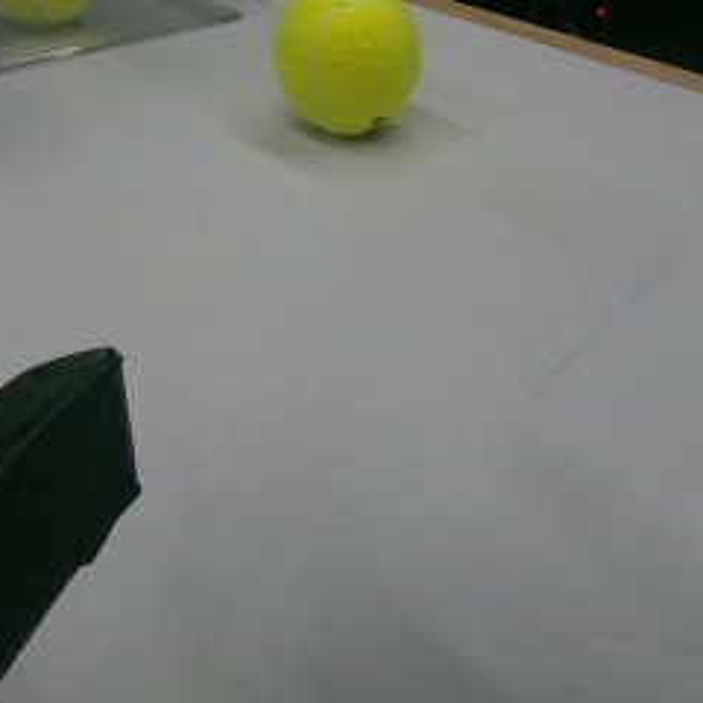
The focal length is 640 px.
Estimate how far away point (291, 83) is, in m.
0.275
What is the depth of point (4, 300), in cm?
20.0
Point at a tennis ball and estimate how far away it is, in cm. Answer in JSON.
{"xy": [350, 39], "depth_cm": 25.7}
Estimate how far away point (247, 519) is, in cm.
14.9
